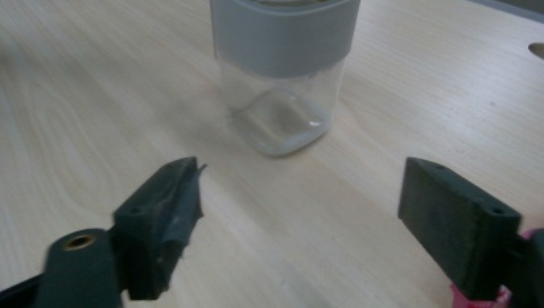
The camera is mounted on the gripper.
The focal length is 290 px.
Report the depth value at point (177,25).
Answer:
342 mm
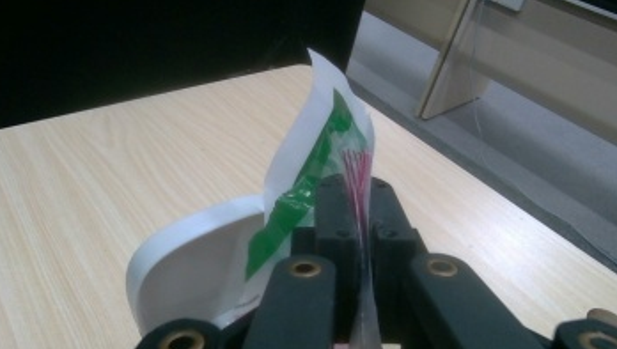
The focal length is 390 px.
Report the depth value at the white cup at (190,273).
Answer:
153 mm
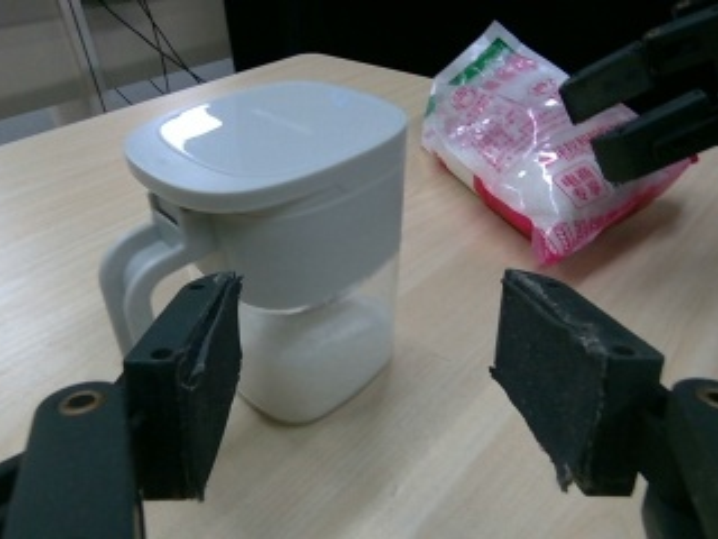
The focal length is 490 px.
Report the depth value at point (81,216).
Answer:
337 mm
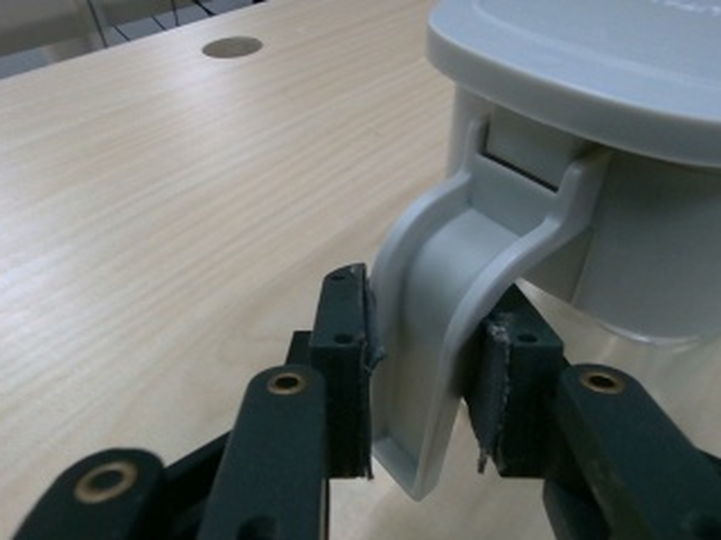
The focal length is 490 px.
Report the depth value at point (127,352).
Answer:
183 mm
